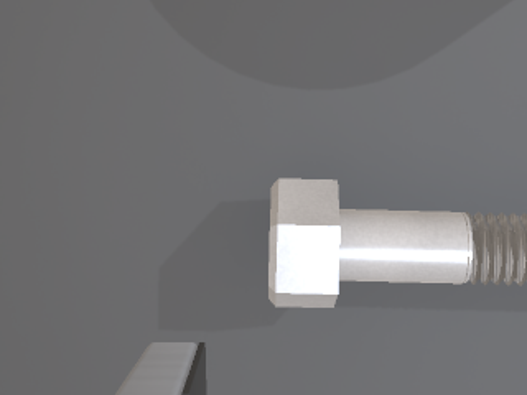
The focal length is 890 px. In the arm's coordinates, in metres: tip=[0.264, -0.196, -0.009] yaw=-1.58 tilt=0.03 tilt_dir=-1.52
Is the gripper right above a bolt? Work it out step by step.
Bolt: at (443, 247)
Where the gripper would land: (402, 276)
Error right in the picture ≈ 0.008 m
Error up in the picture ≈ 0.007 m
Picture right, in the arm's axes = (cos(yaw), sin(yaw)) = (cos(-1.58), sin(-1.58)) = (-0.009, -1.000)
Picture up, in the arm's axes = (-sin(yaw), cos(yaw)) = (1.000, -0.009)
Move = error right × picture right + error up × picture up = 0.008 × (-0.009, -1.000) + 0.007 × (1.000, -0.009) = (0.007, -0.008) m
Target = tip + move = (0.264, -0.196) + (0.007, -0.008) = (0.271, -0.204) m
Length of the move = √(0.007² + (-0.008)²) = 0.011 m
Lined up (within 0.02 m)? 0.011 < 0.02, so yes
